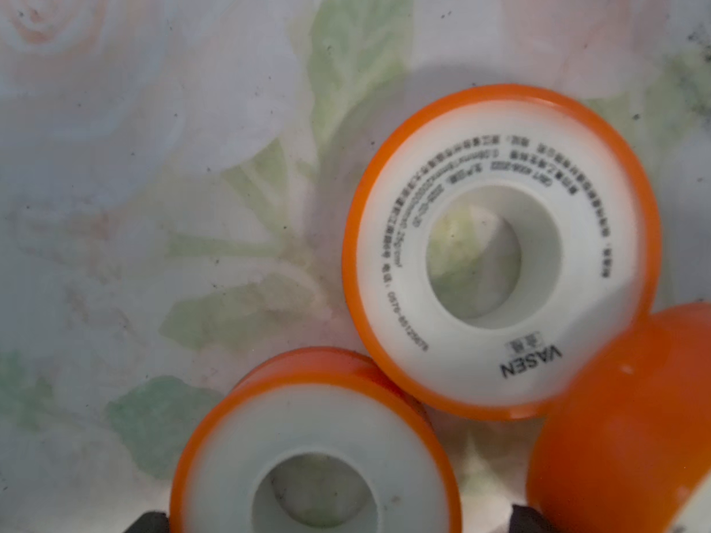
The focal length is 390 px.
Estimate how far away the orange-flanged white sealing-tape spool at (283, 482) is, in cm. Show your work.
Actual size ~ 6.6 cm
Edge pixels: (174, 482), (455, 482)
Size in the image = 455 - 174 = 281 px
Distance from the camera = focal length * actual size / size in the image = 390 * 6.6 / 281 = 9.2 cm
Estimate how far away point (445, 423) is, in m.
0.110
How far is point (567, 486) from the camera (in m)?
0.080
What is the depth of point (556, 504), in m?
0.082
